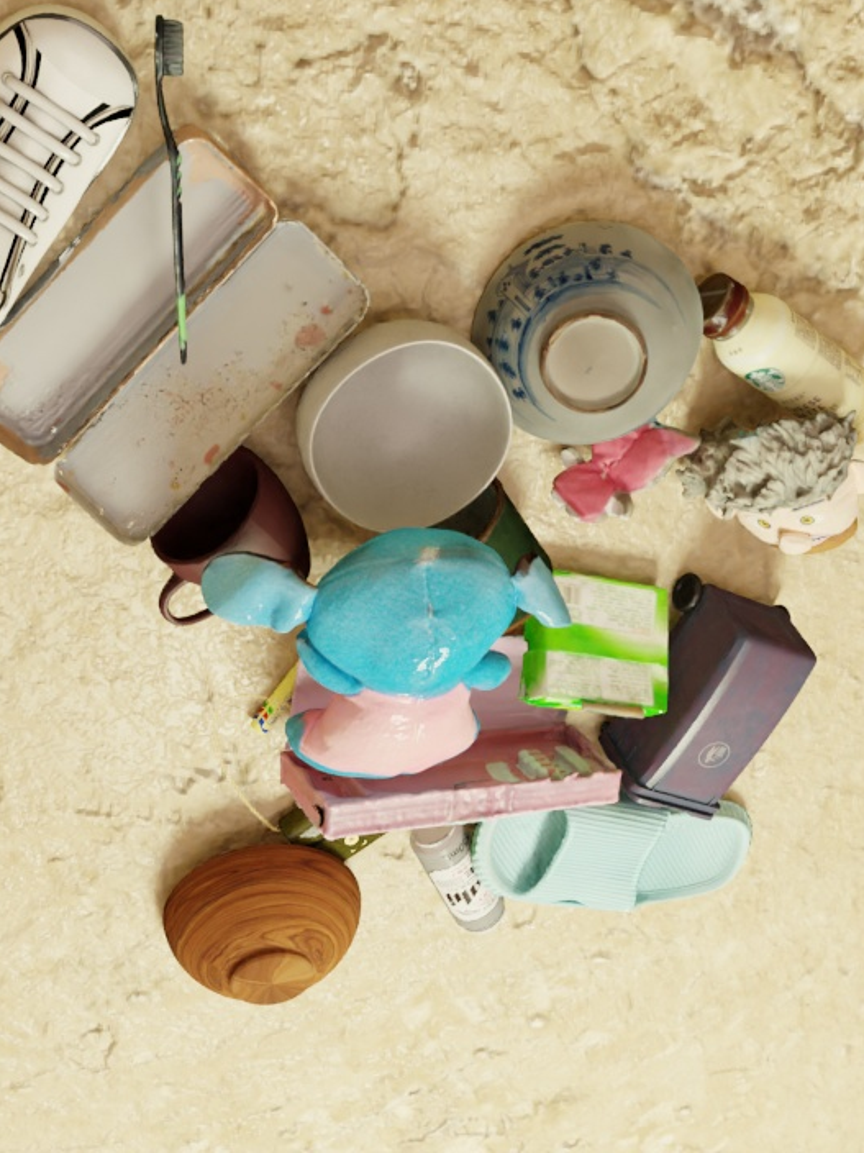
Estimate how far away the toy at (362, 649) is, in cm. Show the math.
Edge pixels: (206, 605), (567, 608)
True span across the line of sight ≈ 22.1 cm
Span in the image = √((567 − 206)² + (608 − 605)²) = 361 px
Focal length ≈ 1500 px
Depth = focal length × true span ÷ span in the image = 1500 × 22.1 ÷ 361 = 91.8 cm
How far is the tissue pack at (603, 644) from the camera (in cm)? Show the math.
Edge pixels: (523, 638), (668, 638)
True span across the line of sight ≈ 10.3 cm
Span in the image = 668 − 523 = 145 px
Depth = focal length × true span ÷ span in the image = 1500 × 10.3 ÷ 145 = 106.6 cm
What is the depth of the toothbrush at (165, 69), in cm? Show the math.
Edge pixels: (172, 20), (178, 360)
True span across the line of sight ≈ 18.6 cm
Span in the image = √((178 − 172)² + (360 − 20)²) = 340 px
Depth = focal length × true span ÷ span in the image = 1500 × 18.6 ÷ 340 = 82.1 cm
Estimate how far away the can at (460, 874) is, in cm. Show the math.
Edge pixels: (432, 827), (486, 930)
True span across the line of sight ≈ 8.9 cm
Span in the image = √((486 − 432)² + (930 − 827)²) = 116 px
Depth = focal length × true span ÷ span in the image = 1500 × 8.9 ÷ 116 = 115.1 cm
